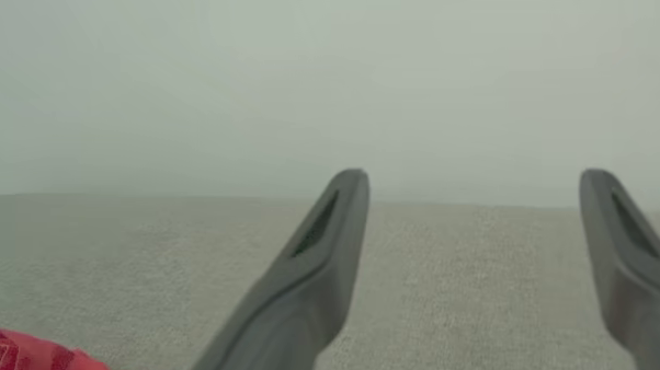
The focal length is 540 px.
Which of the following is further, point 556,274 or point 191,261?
point 191,261

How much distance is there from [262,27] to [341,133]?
15.7cm

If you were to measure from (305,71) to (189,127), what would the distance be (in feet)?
0.649

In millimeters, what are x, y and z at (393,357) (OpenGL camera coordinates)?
(37, -101, -319)

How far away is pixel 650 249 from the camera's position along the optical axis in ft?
0.250

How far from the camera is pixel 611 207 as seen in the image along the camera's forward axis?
8.4 centimetres

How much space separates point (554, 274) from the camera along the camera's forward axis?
1.177ft

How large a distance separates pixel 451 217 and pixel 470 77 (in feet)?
0.672

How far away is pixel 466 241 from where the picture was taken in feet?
1.390

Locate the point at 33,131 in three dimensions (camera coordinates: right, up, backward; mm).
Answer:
(-429, 82, -908)

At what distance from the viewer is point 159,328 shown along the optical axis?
392 millimetres

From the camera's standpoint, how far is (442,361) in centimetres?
30.7

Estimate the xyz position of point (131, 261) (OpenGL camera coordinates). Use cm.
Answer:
(-15.6, -6.0, -48.6)

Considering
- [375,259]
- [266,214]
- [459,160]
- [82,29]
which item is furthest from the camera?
[82,29]

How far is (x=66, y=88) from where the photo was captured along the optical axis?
84.4cm

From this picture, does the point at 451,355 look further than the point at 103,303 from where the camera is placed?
No

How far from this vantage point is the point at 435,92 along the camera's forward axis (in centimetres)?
61.9

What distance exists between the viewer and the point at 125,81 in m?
0.795

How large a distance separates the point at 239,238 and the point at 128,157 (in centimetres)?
42.0

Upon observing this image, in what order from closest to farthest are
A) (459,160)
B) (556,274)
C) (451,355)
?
(451,355) < (556,274) < (459,160)

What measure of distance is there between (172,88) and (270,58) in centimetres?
15.3

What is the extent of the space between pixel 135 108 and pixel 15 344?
54.7 cm

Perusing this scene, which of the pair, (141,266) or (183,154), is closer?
(141,266)
